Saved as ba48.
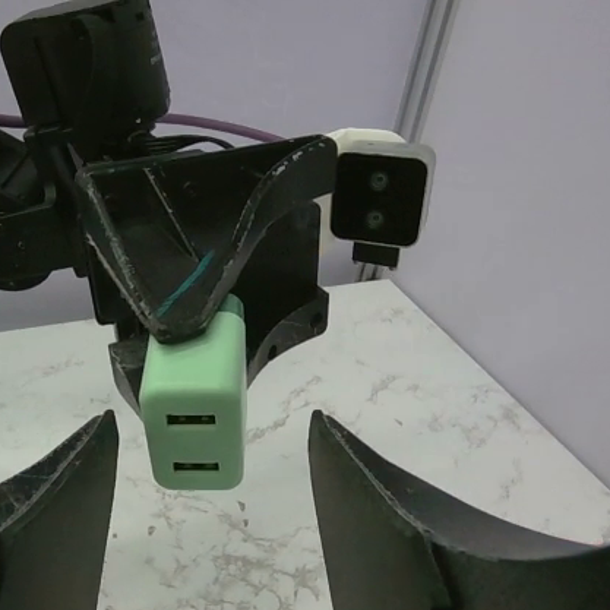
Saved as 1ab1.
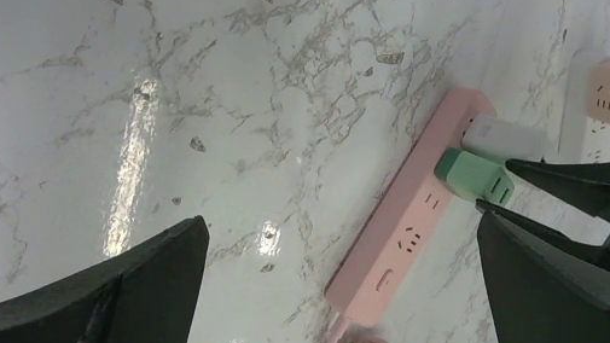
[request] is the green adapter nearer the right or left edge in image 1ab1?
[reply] right
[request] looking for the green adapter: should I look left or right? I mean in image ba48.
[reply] left
